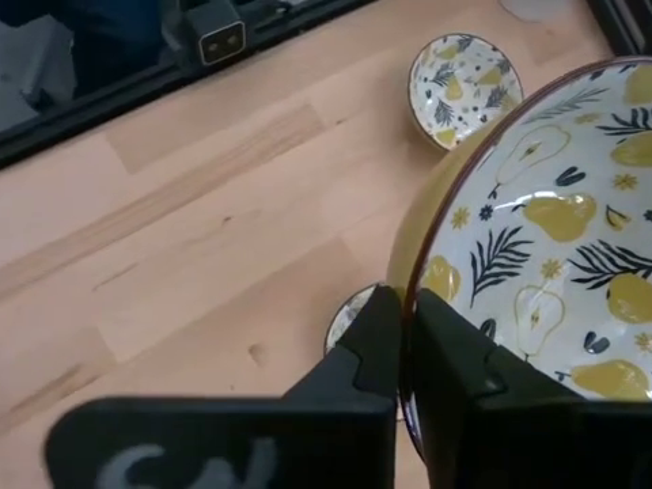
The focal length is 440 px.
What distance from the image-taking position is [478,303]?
0.142 metres

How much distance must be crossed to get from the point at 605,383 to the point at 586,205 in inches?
2.41

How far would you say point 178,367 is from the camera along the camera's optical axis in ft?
1.304

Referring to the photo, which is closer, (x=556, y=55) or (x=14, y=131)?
(x=14, y=131)

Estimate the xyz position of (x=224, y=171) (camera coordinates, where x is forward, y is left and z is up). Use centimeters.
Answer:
(41.8, 9.4, 6.8)

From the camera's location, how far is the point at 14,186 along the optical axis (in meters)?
0.388

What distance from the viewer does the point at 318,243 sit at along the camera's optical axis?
429 millimetres

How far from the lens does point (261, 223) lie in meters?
0.421

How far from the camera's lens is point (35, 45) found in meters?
1.085

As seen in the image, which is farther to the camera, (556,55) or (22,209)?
(556,55)

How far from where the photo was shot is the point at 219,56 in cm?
40.2

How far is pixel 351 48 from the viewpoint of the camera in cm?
45.3

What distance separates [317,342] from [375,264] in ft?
0.312

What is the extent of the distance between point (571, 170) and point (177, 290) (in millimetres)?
345

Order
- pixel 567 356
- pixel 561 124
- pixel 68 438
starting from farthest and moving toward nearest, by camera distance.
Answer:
pixel 567 356
pixel 561 124
pixel 68 438

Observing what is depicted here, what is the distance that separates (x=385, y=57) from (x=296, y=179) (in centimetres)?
16.4

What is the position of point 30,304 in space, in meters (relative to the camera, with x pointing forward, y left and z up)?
(0.382, 0.246, -0.051)
